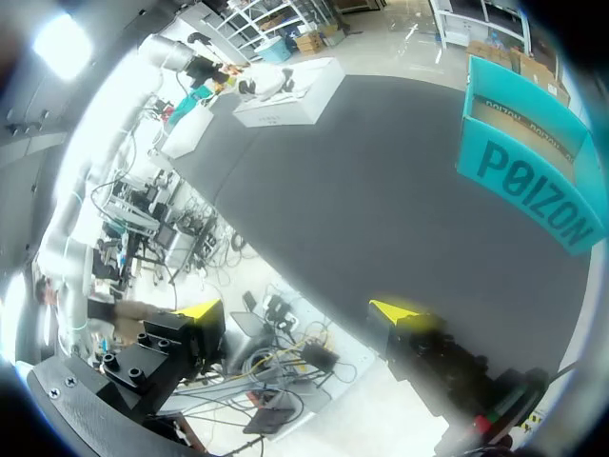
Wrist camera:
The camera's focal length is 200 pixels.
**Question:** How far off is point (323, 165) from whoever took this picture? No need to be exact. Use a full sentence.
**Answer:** Looking through the camera, point (323, 165) is about 20in away.

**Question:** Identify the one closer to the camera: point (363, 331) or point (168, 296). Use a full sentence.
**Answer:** Of point (168, 296) and point (363, 331), the one nearer the lens is point (363, 331).

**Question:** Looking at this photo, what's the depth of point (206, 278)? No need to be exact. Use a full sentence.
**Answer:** From the lens, point (206, 278) is about 71in away.

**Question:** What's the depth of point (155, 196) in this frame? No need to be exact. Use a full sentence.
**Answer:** In camera coordinates, point (155, 196) has a depth of 104in.

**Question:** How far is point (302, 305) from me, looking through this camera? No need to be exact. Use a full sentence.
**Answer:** From the lens, point (302, 305) is about 44in away.

